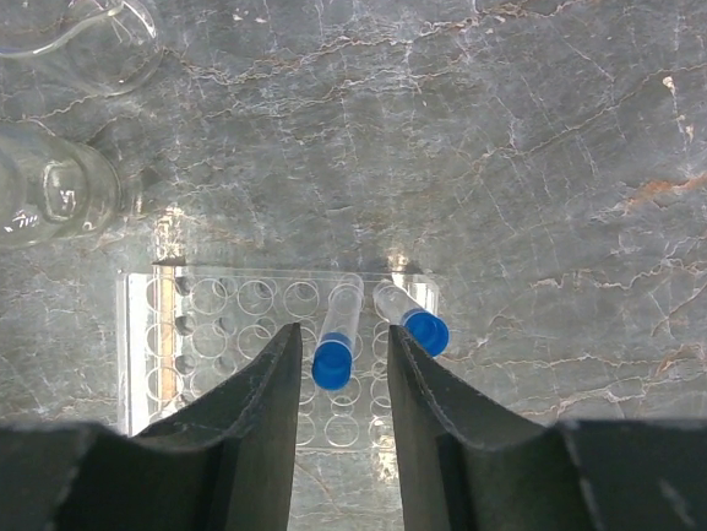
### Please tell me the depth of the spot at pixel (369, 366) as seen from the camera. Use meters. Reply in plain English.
The estimated depth of the spot at pixel (369, 366) from the camera is 0.236 m.

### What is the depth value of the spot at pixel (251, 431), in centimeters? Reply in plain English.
The depth of the spot at pixel (251, 431) is 7.3 cm.

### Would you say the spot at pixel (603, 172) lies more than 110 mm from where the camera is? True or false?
true

